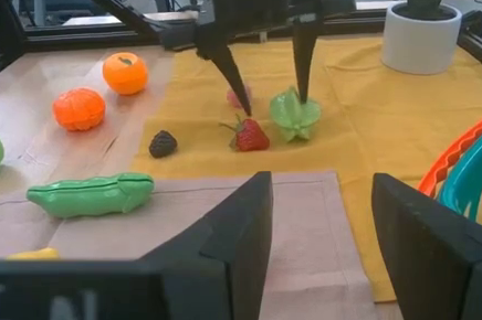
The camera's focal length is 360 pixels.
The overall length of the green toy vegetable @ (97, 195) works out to 9.0 cm.
